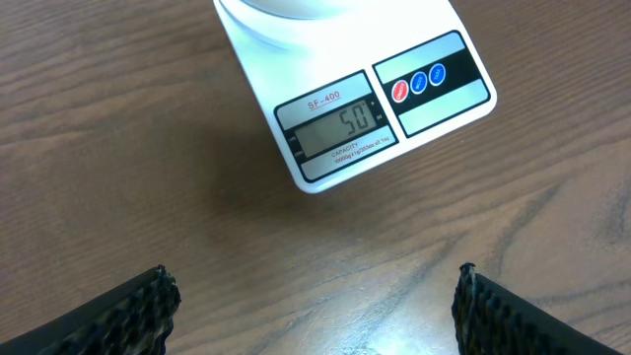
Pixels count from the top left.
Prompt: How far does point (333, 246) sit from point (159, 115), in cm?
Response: 15.6 cm

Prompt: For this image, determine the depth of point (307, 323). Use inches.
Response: 8.1 in

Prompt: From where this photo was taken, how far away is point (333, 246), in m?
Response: 0.214 m

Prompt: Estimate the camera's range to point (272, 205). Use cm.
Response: 21.9 cm

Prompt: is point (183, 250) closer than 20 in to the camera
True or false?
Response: true

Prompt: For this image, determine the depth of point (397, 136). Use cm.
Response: 21.3 cm

